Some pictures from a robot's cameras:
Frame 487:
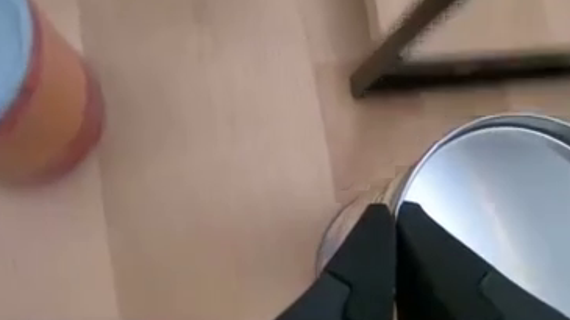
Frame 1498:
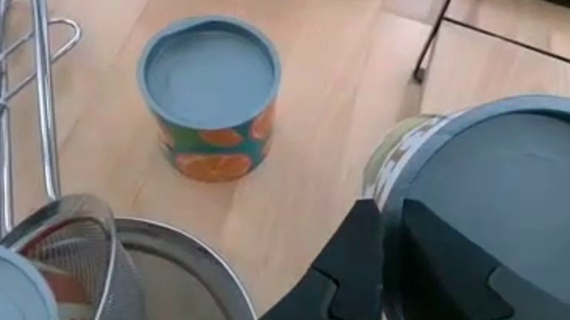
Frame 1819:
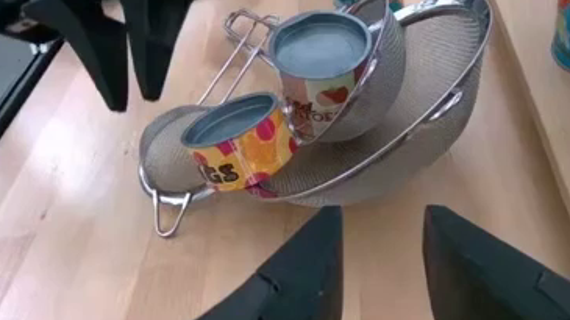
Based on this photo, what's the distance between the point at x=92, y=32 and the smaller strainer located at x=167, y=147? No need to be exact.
about 88 mm
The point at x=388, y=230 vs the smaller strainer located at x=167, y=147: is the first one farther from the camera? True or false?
false
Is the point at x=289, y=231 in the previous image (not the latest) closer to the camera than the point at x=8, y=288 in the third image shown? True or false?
true
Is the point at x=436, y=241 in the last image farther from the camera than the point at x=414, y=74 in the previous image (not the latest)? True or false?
false
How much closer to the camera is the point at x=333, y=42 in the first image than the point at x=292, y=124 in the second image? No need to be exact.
60 mm
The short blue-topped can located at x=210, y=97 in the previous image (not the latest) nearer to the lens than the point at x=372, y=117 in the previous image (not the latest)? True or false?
true
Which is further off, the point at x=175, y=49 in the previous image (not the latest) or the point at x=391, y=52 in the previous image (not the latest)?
the point at x=391, y=52 in the previous image (not the latest)
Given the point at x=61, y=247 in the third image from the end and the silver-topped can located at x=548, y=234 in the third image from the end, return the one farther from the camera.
the point at x=61, y=247 in the third image from the end
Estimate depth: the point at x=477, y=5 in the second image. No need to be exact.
about 338 mm
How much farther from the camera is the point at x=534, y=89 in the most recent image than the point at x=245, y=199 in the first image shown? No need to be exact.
74 mm
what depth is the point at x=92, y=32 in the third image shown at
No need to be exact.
about 321 mm
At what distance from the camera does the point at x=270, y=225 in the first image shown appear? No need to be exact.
about 215 mm
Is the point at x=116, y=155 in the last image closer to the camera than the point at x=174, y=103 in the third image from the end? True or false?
false
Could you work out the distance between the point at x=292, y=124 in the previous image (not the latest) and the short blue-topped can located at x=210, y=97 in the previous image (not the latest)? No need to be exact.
about 69 mm
